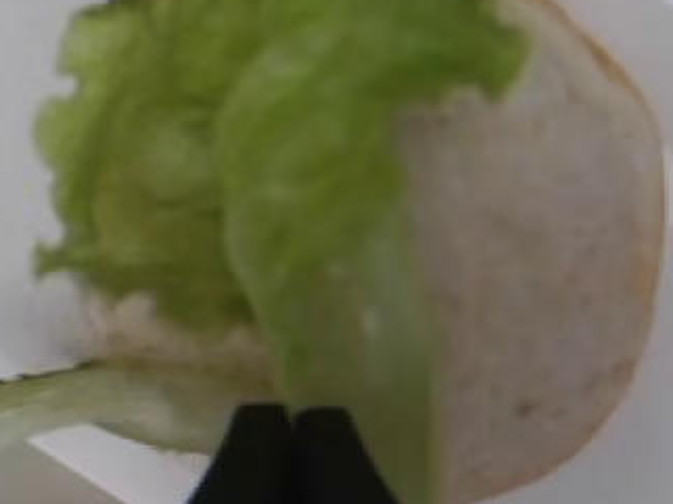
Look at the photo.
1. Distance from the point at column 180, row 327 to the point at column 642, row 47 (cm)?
7.9 centimeters
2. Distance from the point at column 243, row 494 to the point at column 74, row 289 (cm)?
9.0 centimeters
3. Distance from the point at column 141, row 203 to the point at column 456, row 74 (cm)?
5.1 centimeters
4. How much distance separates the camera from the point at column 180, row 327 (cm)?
15.8 centimeters
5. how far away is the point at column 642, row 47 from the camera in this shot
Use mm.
143 millimeters
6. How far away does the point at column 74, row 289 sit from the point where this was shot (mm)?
176 millimeters
